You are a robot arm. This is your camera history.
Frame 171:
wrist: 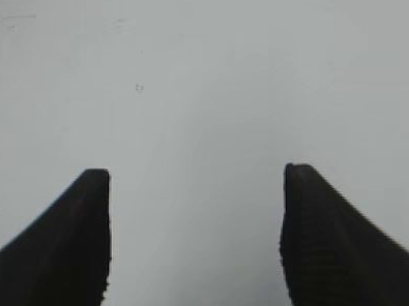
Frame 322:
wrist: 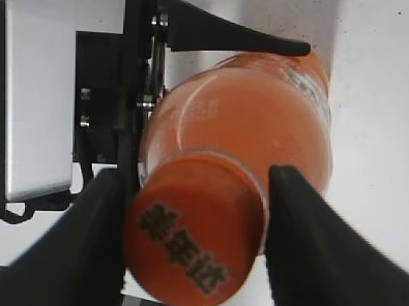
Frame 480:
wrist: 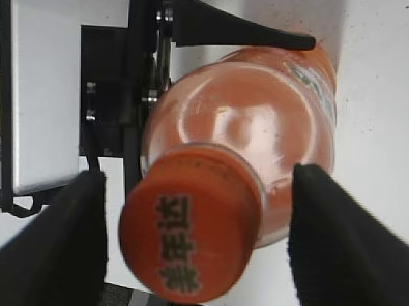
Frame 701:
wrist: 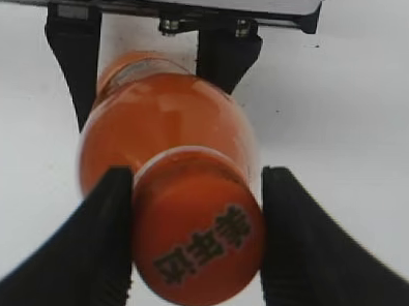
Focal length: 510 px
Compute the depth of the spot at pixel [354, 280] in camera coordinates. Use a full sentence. The spot at pixel [354, 280] lies at roughly 7.6 cm from the camera.
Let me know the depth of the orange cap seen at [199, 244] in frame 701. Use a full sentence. The camera's distance to the orange cap seen at [199, 244] in frame 701 comes out to 10.5 cm.
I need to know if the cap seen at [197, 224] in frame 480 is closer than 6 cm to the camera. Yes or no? No.
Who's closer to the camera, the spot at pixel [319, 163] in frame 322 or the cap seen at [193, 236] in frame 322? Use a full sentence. Of the spot at pixel [319, 163] in frame 322 and the cap seen at [193, 236] in frame 322, the lower depth value goes to the cap seen at [193, 236] in frame 322.
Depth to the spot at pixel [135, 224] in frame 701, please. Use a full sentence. The photo places the spot at pixel [135, 224] in frame 701 at a depth of 10.9 cm.
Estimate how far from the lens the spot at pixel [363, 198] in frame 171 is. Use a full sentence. The camera's distance to the spot at pixel [363, 198] in frame 171 comes out to 38.4 cm.
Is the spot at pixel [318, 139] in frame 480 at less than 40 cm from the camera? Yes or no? Yes.
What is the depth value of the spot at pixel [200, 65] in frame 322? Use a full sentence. From where the picture was taken, the spot at pixel [200, 65] in frame 322 is about 33.7 cm away.
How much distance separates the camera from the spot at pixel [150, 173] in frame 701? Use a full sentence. The camera depth at the spot at pixel [150, 173] in frame 701 is 11.3 cm.
